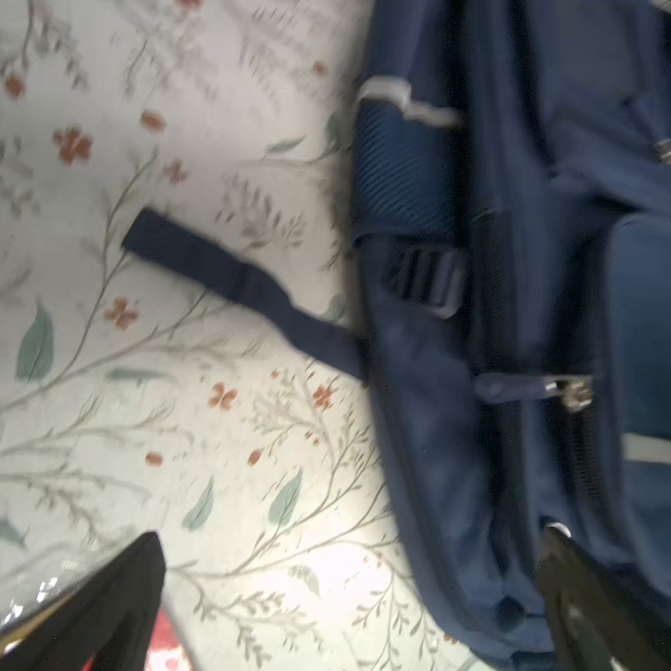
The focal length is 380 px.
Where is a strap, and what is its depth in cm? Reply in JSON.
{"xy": [159, 241], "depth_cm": 19.3}
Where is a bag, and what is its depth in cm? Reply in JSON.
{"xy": [580, 364], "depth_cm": 15.3}
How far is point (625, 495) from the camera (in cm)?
13.9
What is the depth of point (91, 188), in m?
0.184
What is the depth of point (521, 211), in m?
0.177
